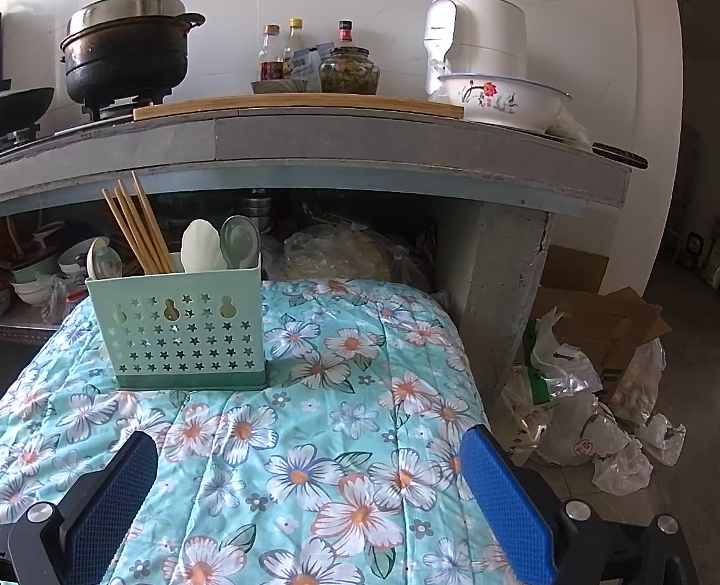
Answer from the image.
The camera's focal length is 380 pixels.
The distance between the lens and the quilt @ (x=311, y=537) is 0.242 m.
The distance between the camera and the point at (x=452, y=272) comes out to 0.698 m.
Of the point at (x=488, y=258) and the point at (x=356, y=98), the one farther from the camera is the point at (x=488, y=258).
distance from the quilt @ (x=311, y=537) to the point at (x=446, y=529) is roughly 0.107 m
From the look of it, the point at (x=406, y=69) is 0.877 m from the camera.
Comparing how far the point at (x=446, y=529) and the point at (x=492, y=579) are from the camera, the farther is the point at (x=446, y=529).
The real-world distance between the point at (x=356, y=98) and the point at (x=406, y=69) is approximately 0.583 m.
